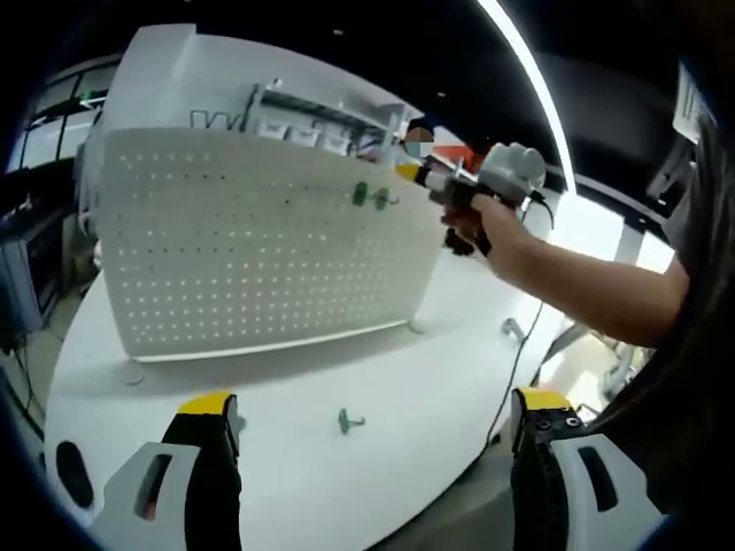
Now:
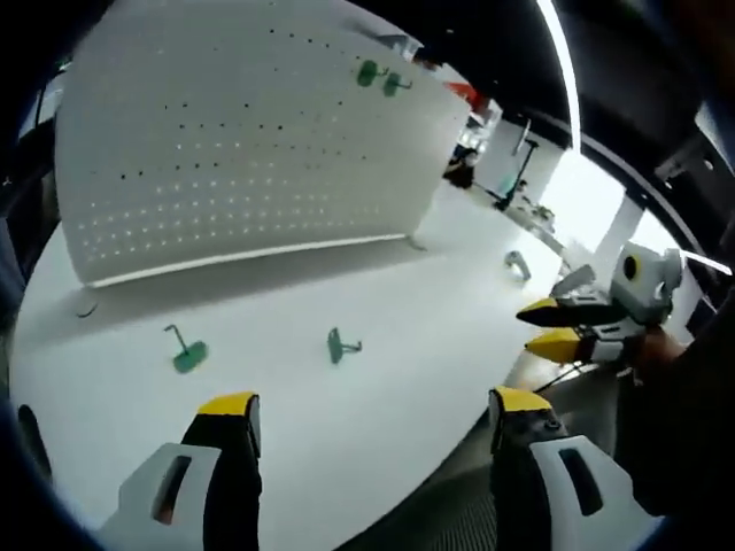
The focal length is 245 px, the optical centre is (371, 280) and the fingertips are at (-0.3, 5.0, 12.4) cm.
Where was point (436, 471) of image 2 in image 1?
[426, 510]
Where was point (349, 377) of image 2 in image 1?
[354, 445]
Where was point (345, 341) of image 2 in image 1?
[351, 418]
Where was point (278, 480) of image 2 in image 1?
[282, 516]
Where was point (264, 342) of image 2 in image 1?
[287, 418]
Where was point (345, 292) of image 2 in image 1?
[352, 377]
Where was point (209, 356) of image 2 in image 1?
[243, 426]
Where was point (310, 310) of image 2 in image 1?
[323, 393]
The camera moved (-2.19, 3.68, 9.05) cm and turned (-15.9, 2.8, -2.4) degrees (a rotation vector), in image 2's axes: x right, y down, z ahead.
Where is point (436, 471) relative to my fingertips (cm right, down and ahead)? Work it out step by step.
In image 1: (426, 510)
Lens distortion: too large to triangulate
Estimated depth ≈ 20.1 cm
Right of the camera ≈ 7.2 cm
Down from the camera ≈ 21.0 cm
Offset = (right, down, depth) - fingertips = (7.2, 21.0, 20.1) - (-0.3, 5.0, 12.4) = (7.5, 16.0, 7.7) cm
Is that point where the fingertips would close? no
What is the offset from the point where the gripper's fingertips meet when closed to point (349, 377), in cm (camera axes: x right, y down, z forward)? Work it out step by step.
In image 1: (354, 445)
Lens distortion: too large to triangulate
Estimated depth ≈ 25.8 cm
Right of the camera ≈ -2.4 cm
Down from the camera ≈ 10.8 cm
Offset = (right, down, depth) - fingertips = (-2.4, 10.8, 25.8) - (-0.3, 5.0, 12.4) = (-2.1, 5.8, 13.4) cm
Is that point where the fingertips would close? no
